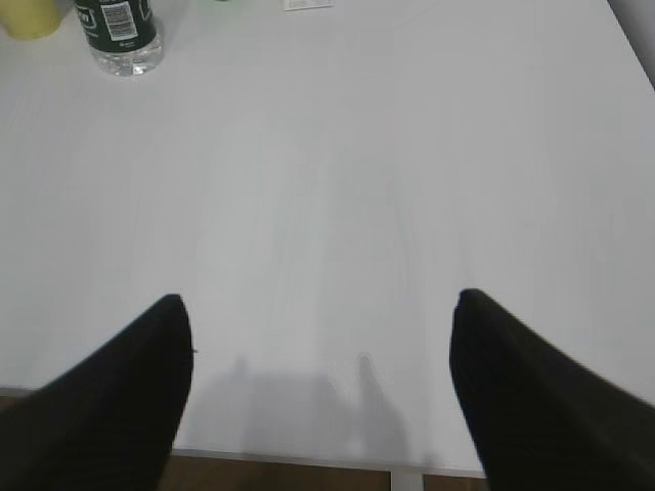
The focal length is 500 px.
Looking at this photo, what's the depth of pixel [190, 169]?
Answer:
Estimated at 14.3 inches.
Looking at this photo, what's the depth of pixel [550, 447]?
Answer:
Estimated at 2.9 inches.
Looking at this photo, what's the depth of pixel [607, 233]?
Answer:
Estimated at 13.4 inches.
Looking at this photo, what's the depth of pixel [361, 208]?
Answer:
Estimated at 13.7 inches.
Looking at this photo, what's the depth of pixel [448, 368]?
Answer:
Estimated at 11.2 inches.
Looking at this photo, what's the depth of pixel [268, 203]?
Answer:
Estimated at 13.7 inches.
